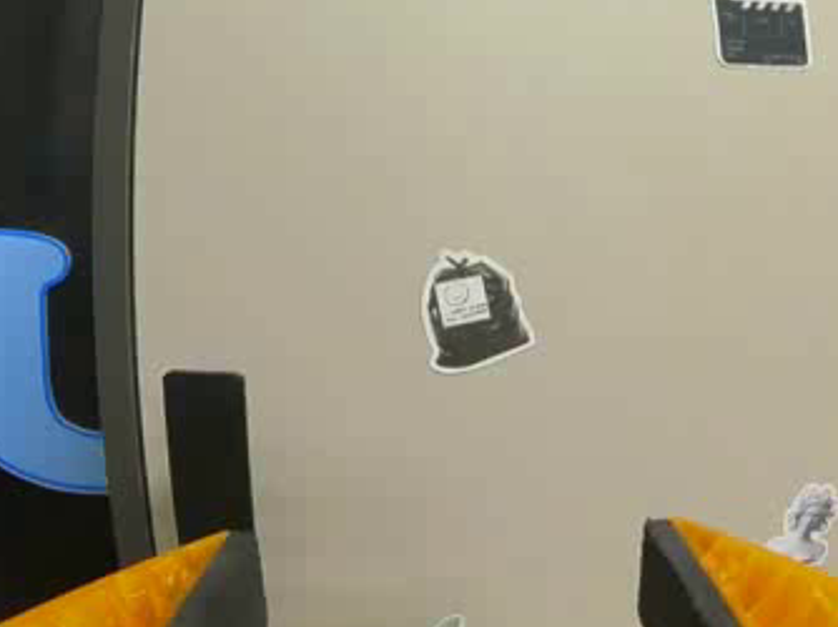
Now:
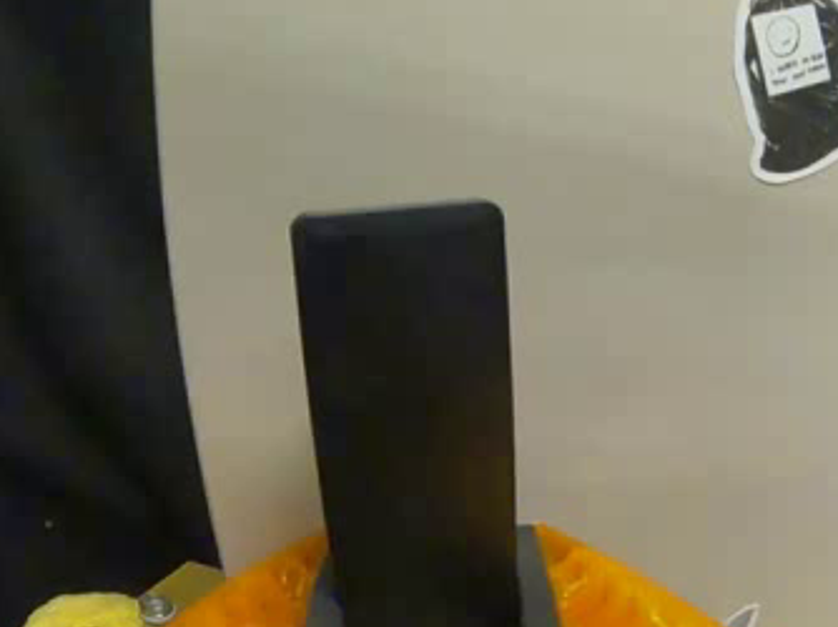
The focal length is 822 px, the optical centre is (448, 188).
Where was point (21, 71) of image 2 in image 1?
out of view
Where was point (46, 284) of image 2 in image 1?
out of view
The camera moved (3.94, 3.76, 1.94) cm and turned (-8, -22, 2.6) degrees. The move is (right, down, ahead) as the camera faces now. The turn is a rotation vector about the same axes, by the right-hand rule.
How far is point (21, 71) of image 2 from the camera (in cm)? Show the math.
Same point in image 1: out of view, so can't triangulate
Depth by eye ≈ 80.8 cm
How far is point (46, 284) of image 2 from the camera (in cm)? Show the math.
Same point in image 1: out of view, so can't triangulate
Depth by eye ≈ 81.5 cm
